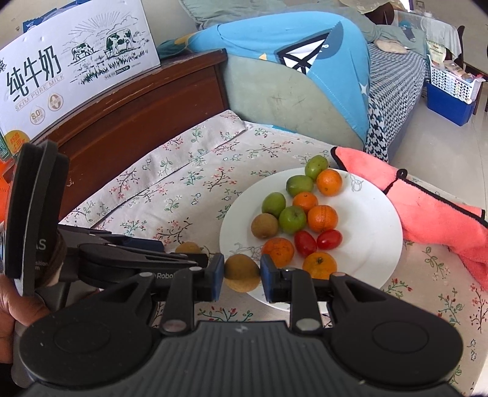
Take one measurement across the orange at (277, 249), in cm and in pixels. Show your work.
Physical size ≈ 2.9 cm
Edges: (267, 241), (290, 260)
Apparent size = √((290 - 267)² + (260 - 241)²) = 30 px
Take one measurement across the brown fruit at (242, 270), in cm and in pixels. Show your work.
Physical size ≈ 2.5 cm
Edges: (242, 254), (242, 292)
Apparent size = 292 - 254 = 38 px
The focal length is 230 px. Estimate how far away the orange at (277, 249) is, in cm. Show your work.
Distance = focal length · physical size / apparent size = 230 · 2.9 / 30 = 22.2 cm
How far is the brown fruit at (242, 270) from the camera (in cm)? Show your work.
Distance = focal length · physical size / apparent size = 230 · 2.5 / 38 = 15.1 cm
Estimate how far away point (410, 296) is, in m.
0.17
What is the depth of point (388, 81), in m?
0.51
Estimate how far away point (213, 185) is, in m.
0.34
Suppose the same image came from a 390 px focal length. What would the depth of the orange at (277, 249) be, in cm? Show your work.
Distance = focal length · physical size / apparent size = 390 · 2.9 / 30 = 37.7 cm
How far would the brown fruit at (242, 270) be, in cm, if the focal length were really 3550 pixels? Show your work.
Distance = focal length · physical size / apparent size = 3550 · 2.5 / 38 = 233.6 cm
